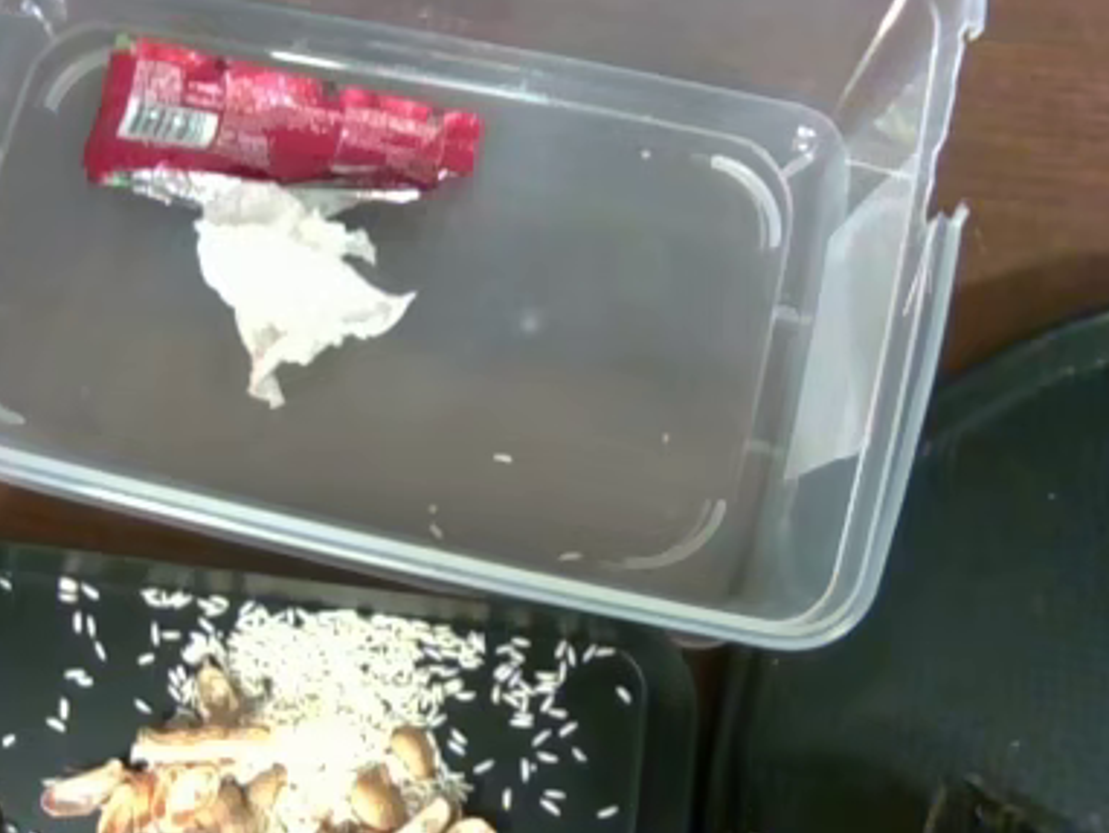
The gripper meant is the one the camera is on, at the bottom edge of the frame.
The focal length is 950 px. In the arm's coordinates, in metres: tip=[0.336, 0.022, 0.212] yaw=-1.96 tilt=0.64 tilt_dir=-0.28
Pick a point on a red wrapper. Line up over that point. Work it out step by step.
Red wrapper: at (219, 114)
Where the gripper would land: (526, 714)
Gap right in the picture ~ -0.109 m
Gap up in the picture ~ 0.210 m
Picture right, in the arm's axes = (cos(yaw), sin(yaw)) = (cos(-1.96), sin(-1.96)) = (-0.379, -0.925)
Picture up, in the arm's axes = (-sin(yaw), cos(yaw)) = (0.925, -0.379)
Move = gap right * picture right + gap up * picture up = -0.109 * (-0.379, -0.925) + 0.210 * (0.925, -0.379) = (0.236, 0.021) m
Goal = tip + move = (0.336, 0.022) + (0.236, 0.021) = (0.572, 0.043) m
Length of the move = sqrt(0.236**2 + 0.021**2) = 0.237 m
Already lined up (within 0.02 m)? 0.237 >= 0.02, so no
